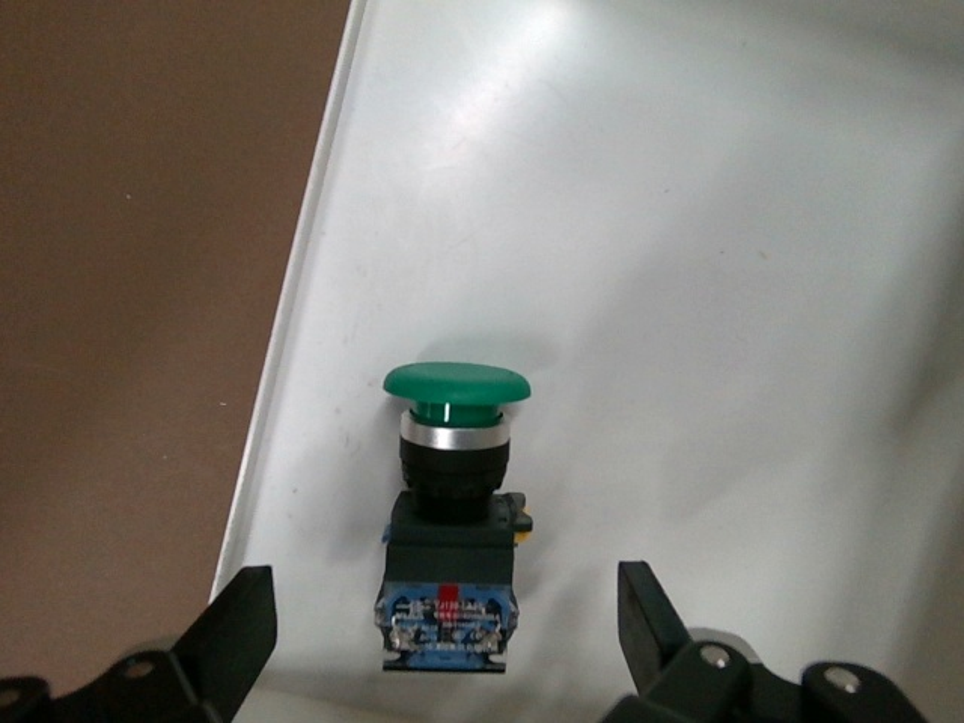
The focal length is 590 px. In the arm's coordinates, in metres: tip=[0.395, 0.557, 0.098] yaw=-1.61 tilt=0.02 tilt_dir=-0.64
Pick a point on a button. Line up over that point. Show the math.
Button: at (454, 499)
Spot straight below the gripper: (447, 576)
Error right in the image ≈ 0.002 m
Error up in the image ≈ 0.026 m
Image right, in the arm's axes = (cos(yaw), sin(yaw)) = (cos(-1.61), sin(-1.61)) = (-0.039, -0.999)
Image up, in the arm's axes = (-sin(yaw), cos(yaw)) = (0.999, -0.039)
Move = error right * image right + error up * image up = 0.002 * (-0.039, -0.999) + 0.026 * (0.999, -0.039) = (0.026, -0.003) m
New position = tip + move = (0.395, 0.557) + (0.026, -0.003) = (0.421, 0.554) m
Distance to move = sqrt(0.026^2 + (-0.003)^2) = 0.026 m
Lined up before moving (within 0.02 m)? 0.026 >= 0.02, so no
